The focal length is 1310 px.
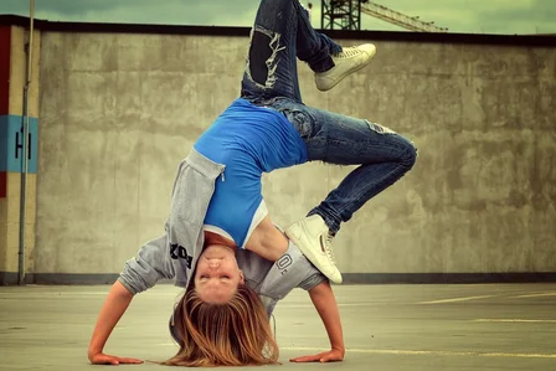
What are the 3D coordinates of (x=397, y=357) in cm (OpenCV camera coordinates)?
(72, 103, 786)

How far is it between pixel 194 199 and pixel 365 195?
142 cm

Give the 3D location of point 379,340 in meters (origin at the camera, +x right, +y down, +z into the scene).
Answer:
(0.74, 1.13, 9.61)

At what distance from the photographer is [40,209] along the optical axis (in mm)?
27440

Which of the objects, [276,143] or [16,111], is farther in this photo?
[16,111]

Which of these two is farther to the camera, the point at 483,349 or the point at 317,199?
the point at 317,199

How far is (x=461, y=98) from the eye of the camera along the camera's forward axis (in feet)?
94.4

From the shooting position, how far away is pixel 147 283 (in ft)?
24.3

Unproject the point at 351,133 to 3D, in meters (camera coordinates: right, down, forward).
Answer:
(0.44, -0.31, 7.81)

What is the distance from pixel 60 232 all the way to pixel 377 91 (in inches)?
292

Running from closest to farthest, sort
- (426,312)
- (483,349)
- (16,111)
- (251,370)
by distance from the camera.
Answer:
1. (251,370)
2. (483,349)
3. (426,312)
4. (16,111)

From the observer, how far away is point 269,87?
25.6 ft

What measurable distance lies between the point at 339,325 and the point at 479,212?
70.5 feet

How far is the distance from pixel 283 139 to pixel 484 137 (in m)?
21.7

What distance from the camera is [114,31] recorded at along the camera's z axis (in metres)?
27.8

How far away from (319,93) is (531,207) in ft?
17.4

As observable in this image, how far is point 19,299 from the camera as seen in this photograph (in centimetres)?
1863

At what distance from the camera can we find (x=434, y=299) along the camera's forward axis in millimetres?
18218

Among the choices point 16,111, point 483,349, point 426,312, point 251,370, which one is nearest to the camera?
point 251,370

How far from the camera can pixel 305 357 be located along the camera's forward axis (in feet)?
24.9

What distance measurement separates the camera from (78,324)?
481 inches

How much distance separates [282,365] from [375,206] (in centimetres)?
2111
